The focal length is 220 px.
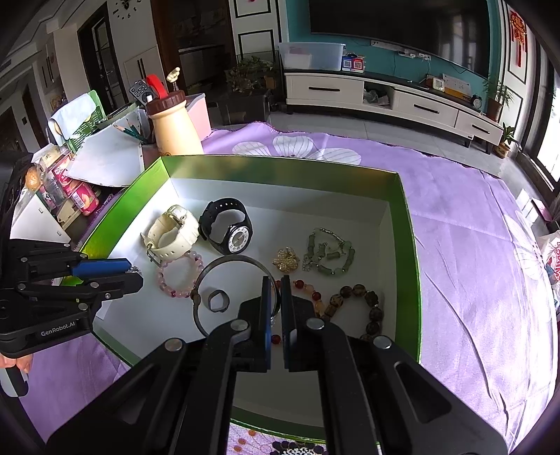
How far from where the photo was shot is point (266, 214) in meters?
0.249

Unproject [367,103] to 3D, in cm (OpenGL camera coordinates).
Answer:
(70.1, 96.5, -136.7)

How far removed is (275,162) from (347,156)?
0.591 feet

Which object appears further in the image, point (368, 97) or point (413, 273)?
point (368, 97)

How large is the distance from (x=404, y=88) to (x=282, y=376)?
5.885ft

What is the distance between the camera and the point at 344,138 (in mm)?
373

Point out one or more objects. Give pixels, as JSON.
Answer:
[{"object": "silver bangle", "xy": [223, 260]}]

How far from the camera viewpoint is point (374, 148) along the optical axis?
345mm

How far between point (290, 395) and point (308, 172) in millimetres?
196

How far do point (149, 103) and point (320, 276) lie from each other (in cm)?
32.0

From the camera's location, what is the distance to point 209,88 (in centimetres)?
264.3

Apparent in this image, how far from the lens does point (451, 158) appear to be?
112.1 cm

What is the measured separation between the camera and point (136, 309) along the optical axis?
6.97 inches

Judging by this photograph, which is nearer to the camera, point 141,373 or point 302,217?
point 141,373

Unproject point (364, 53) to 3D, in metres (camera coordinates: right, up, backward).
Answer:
(0.725, 1.450, -1.242)

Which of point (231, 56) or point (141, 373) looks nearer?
point (141, 373)

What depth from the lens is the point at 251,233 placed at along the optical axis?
22.1cm

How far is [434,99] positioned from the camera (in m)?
1.097
